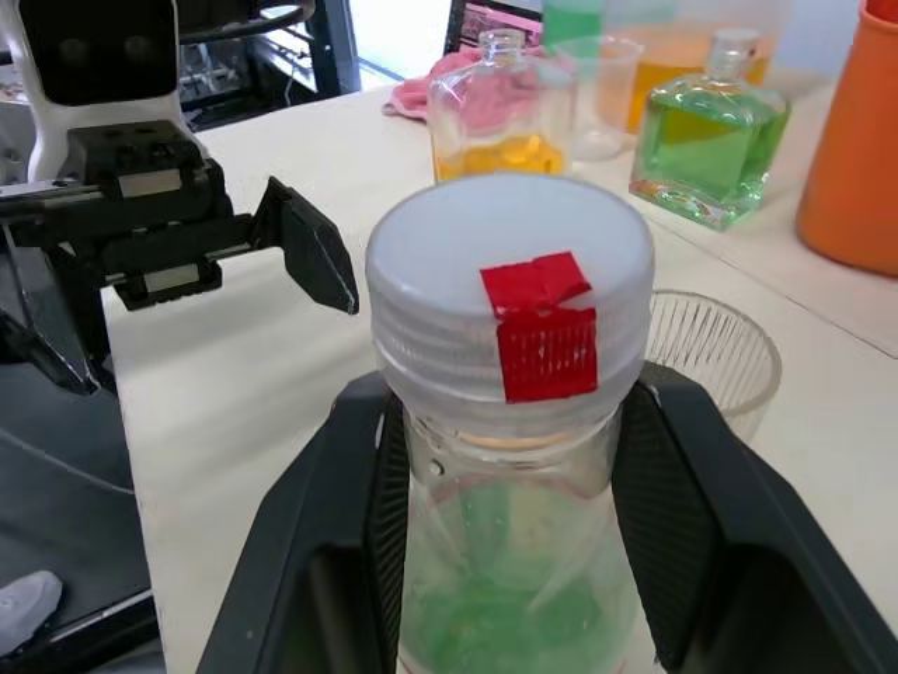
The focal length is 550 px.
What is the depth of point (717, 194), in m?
0.404
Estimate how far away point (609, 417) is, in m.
0.075
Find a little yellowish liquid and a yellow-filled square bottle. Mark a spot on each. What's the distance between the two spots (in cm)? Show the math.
Little yellowish liquid: at (519, 153), depth ≈ 37.0 cm
Yellow-filled square bottle: at (500, 113), depth ≈ 35.9 cm
Offset in the image plane ≈ 2.7 cm
Depth offset = 37.0 − 35.9 = 1.1 cm
Total distance = √(offset in the image plane² + depth offset²) = √(2.7² + 1.1²) = 2.9 cm
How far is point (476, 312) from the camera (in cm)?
5.9
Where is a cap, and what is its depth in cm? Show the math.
Position in the image: (463, 228)
Opposite edges: (372, 306), (648, 306)
Apparent span = 648 − 372 = 276 px
Physical span ≈ 3.3 cm
Depth = focal length × physical span / apparent span = 550 × 3.3 / 276 = 6.6 cm
